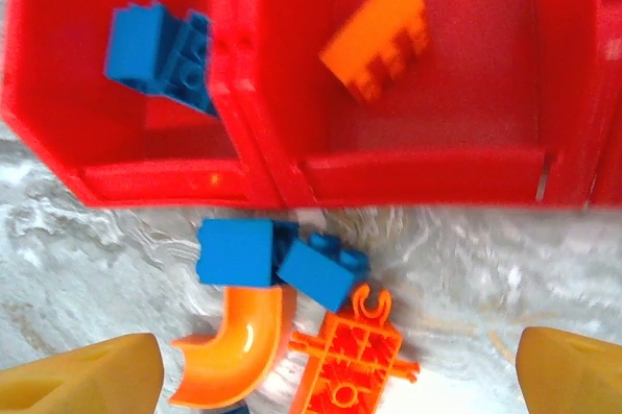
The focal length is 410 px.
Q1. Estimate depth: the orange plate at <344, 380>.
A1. about 172 millimetres

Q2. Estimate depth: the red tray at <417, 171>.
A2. about 154 millimetres

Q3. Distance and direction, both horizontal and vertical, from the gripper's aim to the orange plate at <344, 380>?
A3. 3 millimetres right / 72 millimetres down

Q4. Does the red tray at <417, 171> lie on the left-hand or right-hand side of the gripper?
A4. right

